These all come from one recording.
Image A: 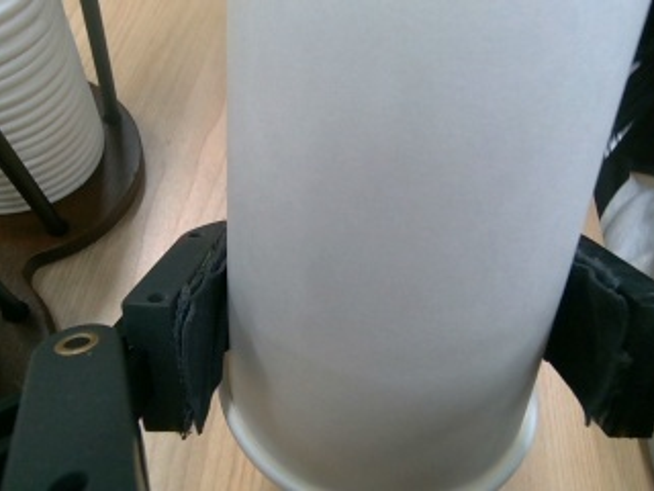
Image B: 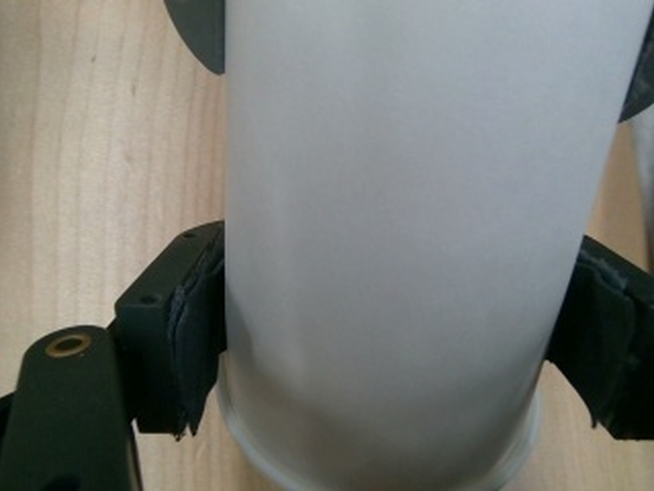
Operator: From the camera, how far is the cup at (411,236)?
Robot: 0.054 meters.
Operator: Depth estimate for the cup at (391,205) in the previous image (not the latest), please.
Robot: 0.057 meters.
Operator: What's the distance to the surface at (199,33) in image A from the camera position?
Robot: 0.277 meters.
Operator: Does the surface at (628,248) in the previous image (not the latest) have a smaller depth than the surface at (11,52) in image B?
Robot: No.
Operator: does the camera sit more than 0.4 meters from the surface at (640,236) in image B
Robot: No.
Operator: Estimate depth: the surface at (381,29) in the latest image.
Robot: 0.046 meters.
